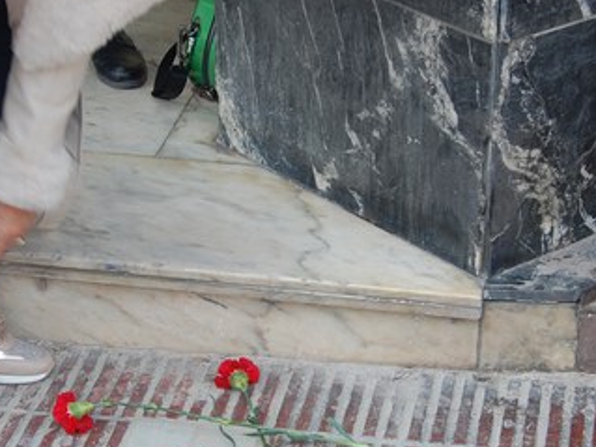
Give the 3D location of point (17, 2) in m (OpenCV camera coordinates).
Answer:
(-0.46, -0.36, 2.46)

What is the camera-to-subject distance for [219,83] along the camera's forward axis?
357cm

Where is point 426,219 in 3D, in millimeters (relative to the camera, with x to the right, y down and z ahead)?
(273, -8, 3179)

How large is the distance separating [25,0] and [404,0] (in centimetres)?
86

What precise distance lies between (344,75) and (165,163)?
563 millimetres

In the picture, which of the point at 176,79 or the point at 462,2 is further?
the point at 176,79

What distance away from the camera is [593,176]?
316 cm

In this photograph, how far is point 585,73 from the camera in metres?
3.01

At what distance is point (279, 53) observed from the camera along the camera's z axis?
3367mm

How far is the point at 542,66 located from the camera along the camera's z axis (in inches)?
115

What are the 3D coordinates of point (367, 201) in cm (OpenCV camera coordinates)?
(15, -5, 331)

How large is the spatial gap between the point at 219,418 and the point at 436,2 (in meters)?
0.92

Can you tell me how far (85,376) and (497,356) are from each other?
87 cm

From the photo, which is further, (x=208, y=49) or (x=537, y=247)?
(x=208, y=49)

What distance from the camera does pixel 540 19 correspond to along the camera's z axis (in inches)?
113

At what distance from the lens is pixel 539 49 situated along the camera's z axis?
2898 mm

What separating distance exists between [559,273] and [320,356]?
528 mm

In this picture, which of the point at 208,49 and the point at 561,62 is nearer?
the point at 561,62

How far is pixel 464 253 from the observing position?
10.2 ft

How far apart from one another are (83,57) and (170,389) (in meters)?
0.90

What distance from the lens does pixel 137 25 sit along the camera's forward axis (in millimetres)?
4303
